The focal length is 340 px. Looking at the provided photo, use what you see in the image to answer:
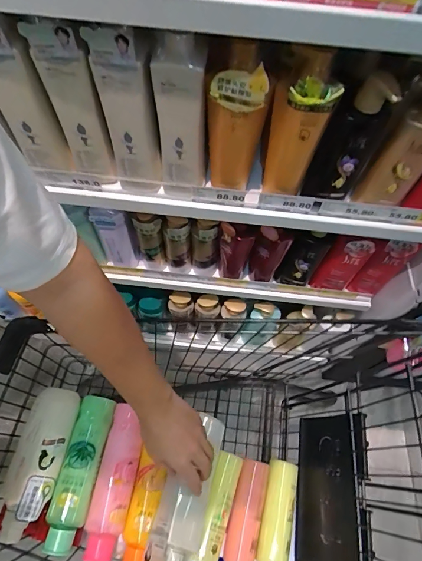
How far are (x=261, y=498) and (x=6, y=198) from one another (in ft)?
1.948

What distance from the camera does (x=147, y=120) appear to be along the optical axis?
48.3cm

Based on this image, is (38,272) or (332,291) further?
(332,291)

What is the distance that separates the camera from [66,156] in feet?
1.834

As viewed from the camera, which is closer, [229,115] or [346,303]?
[229,115]

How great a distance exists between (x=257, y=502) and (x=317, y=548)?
0.111 meters

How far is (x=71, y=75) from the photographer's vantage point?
0.443m

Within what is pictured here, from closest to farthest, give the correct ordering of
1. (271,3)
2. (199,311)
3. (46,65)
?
1. (271,3)
2. (46,65)
3. (199,311)

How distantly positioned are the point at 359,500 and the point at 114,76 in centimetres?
66.8

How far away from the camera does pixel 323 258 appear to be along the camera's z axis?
0.745 meters

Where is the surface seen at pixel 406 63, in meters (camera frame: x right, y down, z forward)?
(0.248, -0.275, 0.431)

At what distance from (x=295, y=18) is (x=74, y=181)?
0.421 m

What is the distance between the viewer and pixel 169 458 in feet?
1.552

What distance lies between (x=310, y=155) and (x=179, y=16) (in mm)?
262

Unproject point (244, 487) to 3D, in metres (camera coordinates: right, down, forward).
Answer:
(0.057, 0.359, 0.591)

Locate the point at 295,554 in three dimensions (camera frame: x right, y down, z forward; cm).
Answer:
(13.8, 44.9, 55.7)

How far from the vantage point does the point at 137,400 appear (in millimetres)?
444

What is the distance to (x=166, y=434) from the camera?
18.60 inches

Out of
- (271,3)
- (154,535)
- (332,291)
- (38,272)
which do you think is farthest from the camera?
(332,291)

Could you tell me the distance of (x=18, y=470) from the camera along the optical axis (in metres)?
0.521

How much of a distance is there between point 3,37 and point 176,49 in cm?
20.4

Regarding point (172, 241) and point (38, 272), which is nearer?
point (38, 272)

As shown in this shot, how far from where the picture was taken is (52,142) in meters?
0.539
